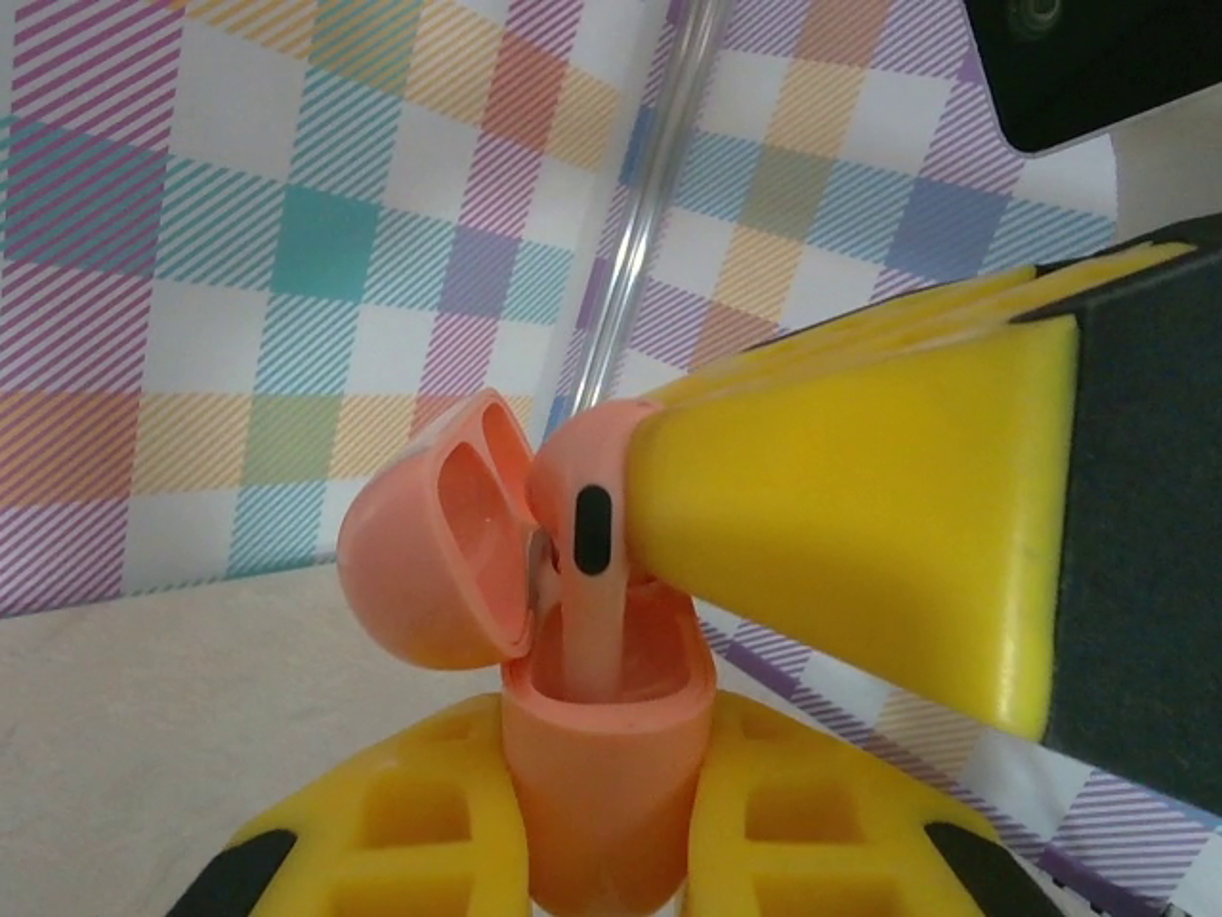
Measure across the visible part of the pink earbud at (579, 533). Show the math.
Physical size ≈ 2.4 cm
Edge pixels: (563, 647), (598, 405)
Apparent size = √((598 - 563)² + (647 - 405)²) = 245 px
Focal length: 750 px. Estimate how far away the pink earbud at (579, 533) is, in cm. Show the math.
Depth = focal length × physical size / apparent size = 750 × 2.4 / 245 = 7.3 cm
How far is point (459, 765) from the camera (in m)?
0.070
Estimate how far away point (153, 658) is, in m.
0.542
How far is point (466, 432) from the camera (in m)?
0.084
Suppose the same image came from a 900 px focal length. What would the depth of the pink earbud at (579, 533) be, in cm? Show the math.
Depth = focal length × physical size / apparent size = 900 × 2.4 / 245 = 8.8 cm
